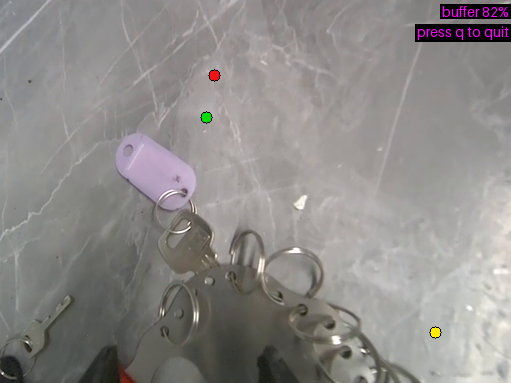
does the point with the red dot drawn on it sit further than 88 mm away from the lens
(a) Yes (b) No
a
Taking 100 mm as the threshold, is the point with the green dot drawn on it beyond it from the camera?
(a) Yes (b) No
a
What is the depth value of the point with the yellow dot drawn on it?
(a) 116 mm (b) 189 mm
a
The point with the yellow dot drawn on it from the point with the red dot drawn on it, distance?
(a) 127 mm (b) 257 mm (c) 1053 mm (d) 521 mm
a
